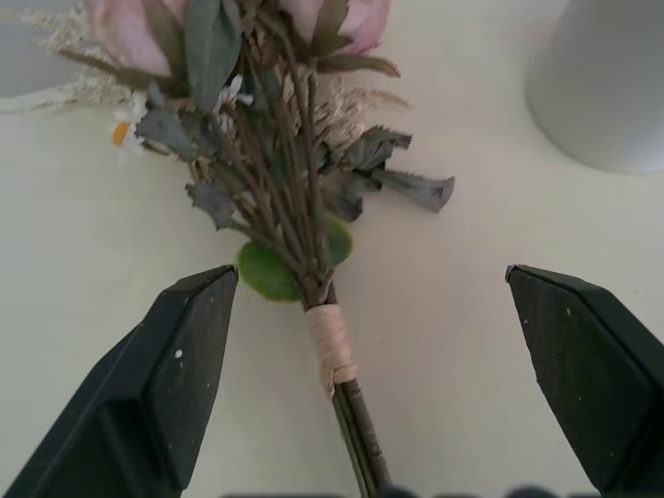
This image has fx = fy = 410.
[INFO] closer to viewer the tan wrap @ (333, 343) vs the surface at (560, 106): tan wrap @ (333, 343)
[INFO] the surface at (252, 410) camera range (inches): 6.1
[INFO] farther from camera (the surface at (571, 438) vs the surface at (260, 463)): surface at (260, 463)
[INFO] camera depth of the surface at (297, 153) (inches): 6.2
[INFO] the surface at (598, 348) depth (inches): 2.7
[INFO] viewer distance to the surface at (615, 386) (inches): 2.5
